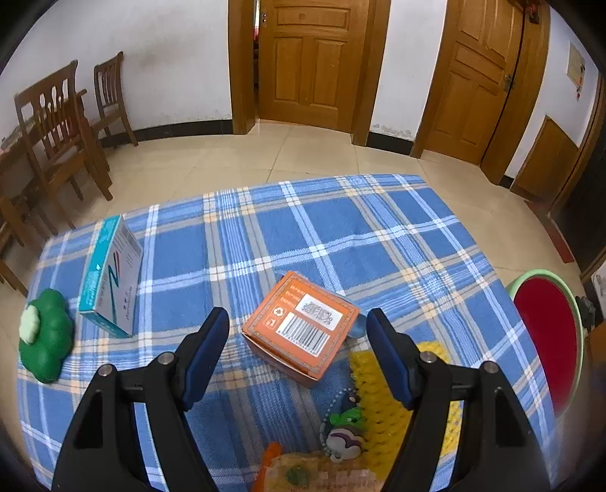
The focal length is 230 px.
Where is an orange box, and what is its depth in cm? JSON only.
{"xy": [297, 330], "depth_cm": 10.4}
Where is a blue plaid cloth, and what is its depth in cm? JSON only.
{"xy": [377, 240], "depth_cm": 21.0}
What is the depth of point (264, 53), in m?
1.285
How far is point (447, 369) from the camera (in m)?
0.063
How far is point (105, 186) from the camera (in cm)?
104.1
